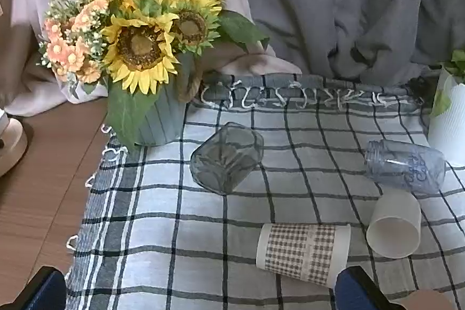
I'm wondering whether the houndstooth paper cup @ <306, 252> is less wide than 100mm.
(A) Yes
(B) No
A
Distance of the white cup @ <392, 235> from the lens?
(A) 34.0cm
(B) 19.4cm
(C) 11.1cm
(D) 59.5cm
A
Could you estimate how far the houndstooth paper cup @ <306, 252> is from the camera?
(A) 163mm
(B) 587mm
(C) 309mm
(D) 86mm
C
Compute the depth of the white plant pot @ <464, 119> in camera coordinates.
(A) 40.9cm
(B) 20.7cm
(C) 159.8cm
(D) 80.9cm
A
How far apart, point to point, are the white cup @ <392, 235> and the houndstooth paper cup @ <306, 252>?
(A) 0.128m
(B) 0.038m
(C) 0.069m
A
